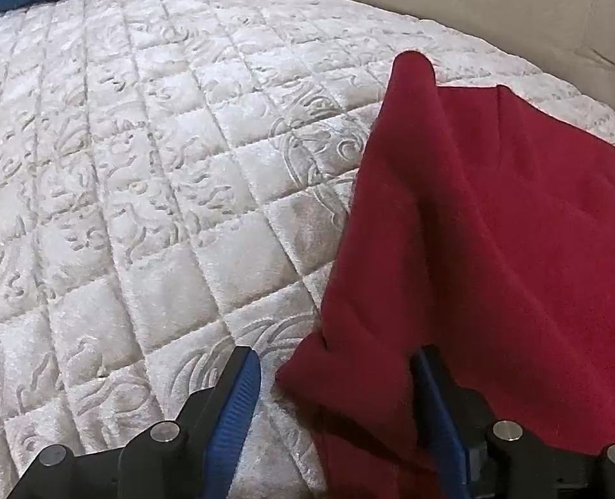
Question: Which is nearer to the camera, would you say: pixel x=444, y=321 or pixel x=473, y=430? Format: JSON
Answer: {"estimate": "pixel x=473, y=430"}

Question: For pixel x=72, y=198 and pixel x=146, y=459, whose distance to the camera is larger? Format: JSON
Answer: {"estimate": "pixel x=72, y=198"}

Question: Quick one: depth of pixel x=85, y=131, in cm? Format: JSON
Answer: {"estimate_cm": 16.8}

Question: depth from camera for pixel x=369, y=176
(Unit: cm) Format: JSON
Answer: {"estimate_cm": 14.5}

